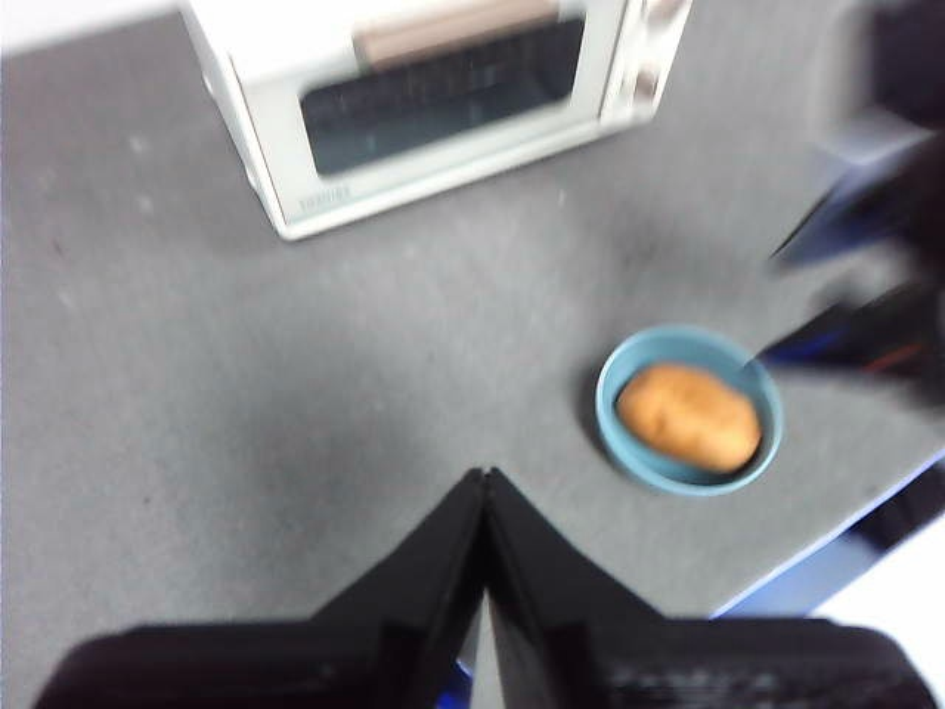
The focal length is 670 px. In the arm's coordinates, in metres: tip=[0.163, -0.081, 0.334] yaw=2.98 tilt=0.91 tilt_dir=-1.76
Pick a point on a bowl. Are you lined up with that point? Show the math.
Bowl: at (671, 343)
Spot straight below the gripper: (474, 696)
Error right in the image ≈ 0.140 m
Error up in the image ≈ 0.220 m
Image right, in the arm's axes = (cos(yaw), sin(yaw)) = (cos(2.98), sin(2.98)) = (-0.987, 0.161)
Image up, in the arm's axes = (-sin(yaw), cos(yaw)) = (-0.161, -0.987)
Move = error right × image right + error up × image up = 0.140 × (-0.987, 0.161) + 0.220 × (-0.161, -0.987) = (-0.174, -0.195) m
Goal = tip + move = (0.163, -0.081) + (-0.174, -0.195) = (-0.011, -0.276) m
Length of the move = √((-0.174)² + (-0.195)²) = 0.261 m
Lined up (within 0.02 m)? 0.261 ≥ 0.02, so no
